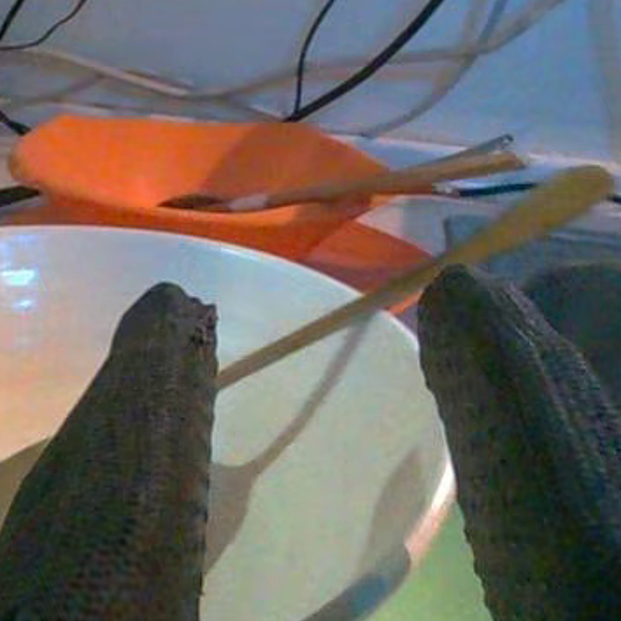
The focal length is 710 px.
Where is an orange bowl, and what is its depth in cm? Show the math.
Location: (106, 171)
Endpoints: (17, 143), (372, 204)
Size in the image = √((372 − 17)² + (204 − 143)²) = 360 px
True size ≈ 17.9 cm
Distance from the camera = focal length × true size ÷ size in the image = 710 × 17.9 ÷ 360 = 35.3 cm
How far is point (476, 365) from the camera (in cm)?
8.2
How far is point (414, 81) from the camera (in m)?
0.505
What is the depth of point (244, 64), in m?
0.516
